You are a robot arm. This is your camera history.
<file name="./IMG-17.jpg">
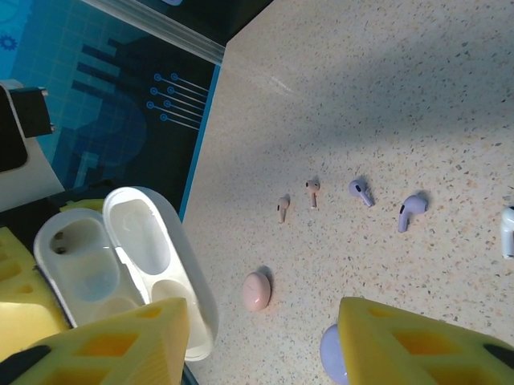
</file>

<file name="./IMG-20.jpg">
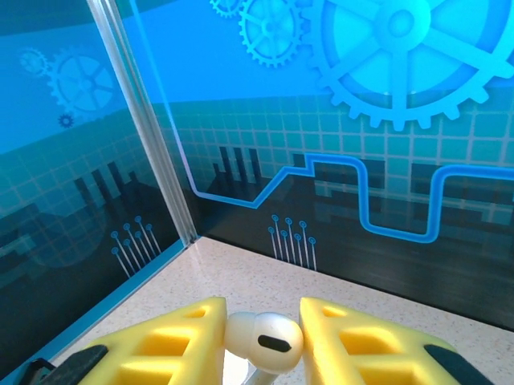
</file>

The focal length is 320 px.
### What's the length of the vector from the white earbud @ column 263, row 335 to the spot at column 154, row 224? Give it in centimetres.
86.8 cm

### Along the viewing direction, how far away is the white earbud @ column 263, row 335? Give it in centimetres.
8.3 cm

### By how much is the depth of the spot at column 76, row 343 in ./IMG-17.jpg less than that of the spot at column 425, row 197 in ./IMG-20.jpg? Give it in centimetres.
43.5 cm

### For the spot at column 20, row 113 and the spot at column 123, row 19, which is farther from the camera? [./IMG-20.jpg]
the spot at column 123, row 19

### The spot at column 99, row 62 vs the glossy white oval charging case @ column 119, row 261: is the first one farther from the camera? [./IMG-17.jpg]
yes

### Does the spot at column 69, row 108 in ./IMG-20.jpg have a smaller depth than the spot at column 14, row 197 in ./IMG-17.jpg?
no

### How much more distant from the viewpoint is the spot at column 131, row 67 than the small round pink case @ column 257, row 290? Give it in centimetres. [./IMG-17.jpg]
36.5 cm

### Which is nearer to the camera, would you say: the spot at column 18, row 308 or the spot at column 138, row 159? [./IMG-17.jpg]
the spot at column 18, row 308

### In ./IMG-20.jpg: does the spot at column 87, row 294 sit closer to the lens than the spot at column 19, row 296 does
no

